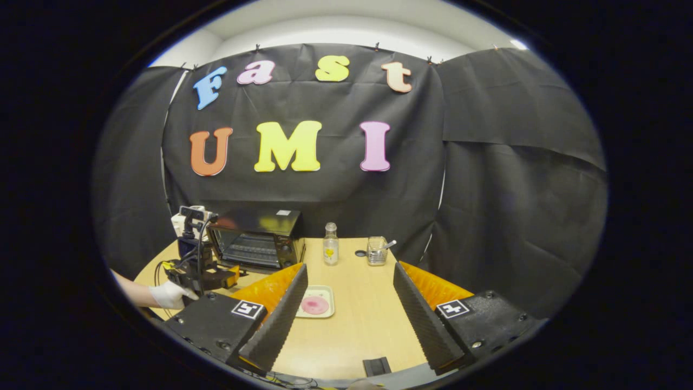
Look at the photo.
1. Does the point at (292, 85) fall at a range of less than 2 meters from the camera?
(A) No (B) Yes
B
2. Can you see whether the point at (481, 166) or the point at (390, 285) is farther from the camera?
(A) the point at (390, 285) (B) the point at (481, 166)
B
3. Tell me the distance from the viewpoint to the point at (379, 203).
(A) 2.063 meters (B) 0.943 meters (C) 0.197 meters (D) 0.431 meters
B
